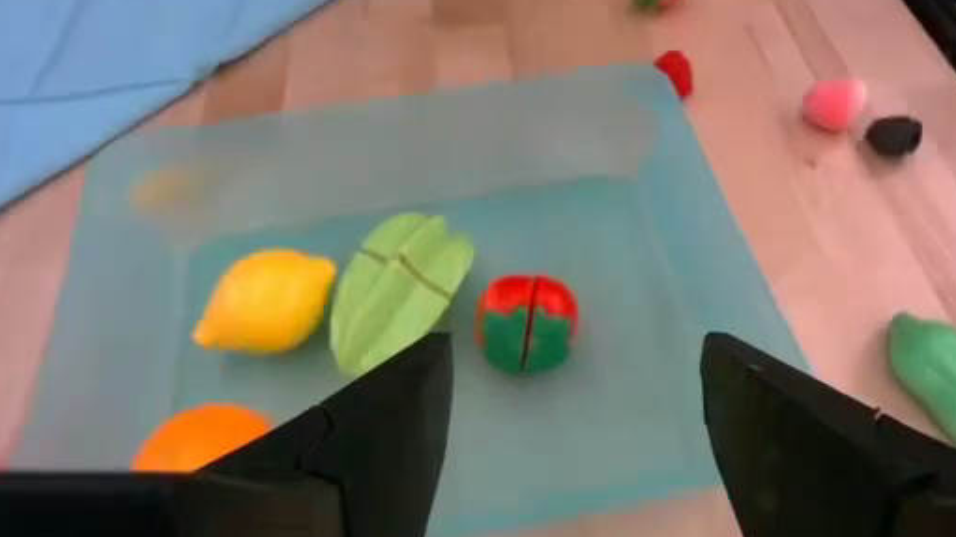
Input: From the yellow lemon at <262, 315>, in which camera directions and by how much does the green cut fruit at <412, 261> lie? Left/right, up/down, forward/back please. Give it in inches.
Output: 2.4 in right / 0.9 in up / 0.2 in forward
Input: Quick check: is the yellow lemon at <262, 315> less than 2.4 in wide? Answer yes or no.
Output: Yes
